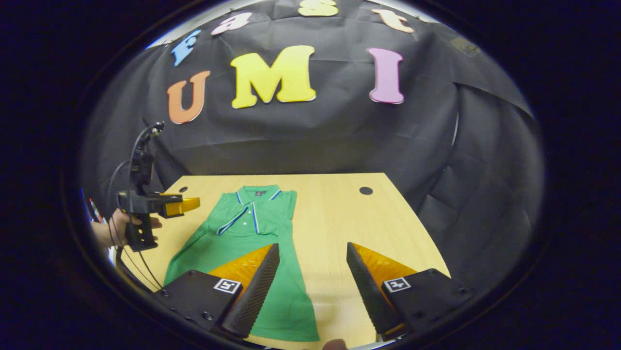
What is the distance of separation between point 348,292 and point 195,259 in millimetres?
396

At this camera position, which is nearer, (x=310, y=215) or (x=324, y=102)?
(x=310, y=215)

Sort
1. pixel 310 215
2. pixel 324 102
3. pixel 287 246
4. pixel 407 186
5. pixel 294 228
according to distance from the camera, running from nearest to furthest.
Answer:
pixel 287 246 < pixel 294 228 < pixel 310 215 < pixel 324 102 < pixel 407 186

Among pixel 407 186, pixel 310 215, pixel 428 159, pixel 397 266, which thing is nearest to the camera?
pixel 397 266

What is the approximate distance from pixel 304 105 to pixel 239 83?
307 millimetres

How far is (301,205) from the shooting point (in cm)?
51.4

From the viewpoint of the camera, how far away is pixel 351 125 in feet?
1.904

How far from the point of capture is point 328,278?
275mm

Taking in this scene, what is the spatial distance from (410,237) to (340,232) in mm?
210

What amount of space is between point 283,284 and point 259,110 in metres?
0.661

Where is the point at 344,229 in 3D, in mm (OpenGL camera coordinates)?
(93, -160, -408)

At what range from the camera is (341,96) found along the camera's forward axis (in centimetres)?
51.7

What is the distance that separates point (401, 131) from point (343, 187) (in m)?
0.386

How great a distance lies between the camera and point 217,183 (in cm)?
65.2

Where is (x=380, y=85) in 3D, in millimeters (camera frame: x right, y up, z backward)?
(277, 421, -471)

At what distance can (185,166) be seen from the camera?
67.4 centimetres

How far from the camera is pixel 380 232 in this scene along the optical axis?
384 millimetres

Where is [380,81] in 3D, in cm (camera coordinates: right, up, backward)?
(27.5, 44.1, -46.1)

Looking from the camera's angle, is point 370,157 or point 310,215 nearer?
point 310,215

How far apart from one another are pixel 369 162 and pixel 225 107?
2.322 feet

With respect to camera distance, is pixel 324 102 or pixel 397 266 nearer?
pixel 397 266

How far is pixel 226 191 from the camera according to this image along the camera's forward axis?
0.589m

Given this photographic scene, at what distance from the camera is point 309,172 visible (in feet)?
2.340
